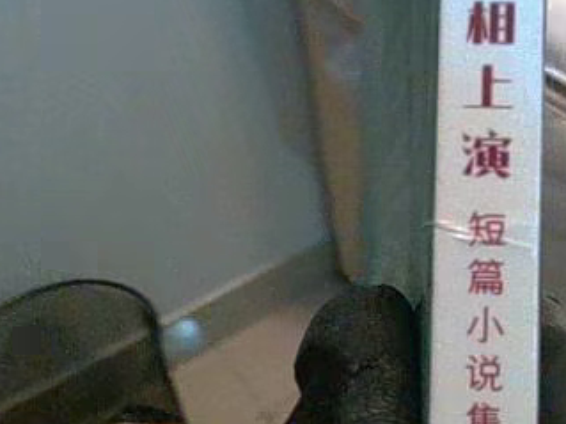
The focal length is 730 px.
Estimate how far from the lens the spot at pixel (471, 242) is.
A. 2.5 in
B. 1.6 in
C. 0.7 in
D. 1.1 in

A

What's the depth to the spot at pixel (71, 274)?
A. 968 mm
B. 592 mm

A

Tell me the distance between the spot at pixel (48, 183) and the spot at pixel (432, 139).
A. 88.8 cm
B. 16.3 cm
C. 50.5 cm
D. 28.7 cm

A

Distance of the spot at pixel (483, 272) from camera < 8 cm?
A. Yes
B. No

A

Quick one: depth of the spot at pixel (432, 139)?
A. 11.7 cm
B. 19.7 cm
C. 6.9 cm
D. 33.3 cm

C

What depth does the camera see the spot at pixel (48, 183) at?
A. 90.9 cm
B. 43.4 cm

A

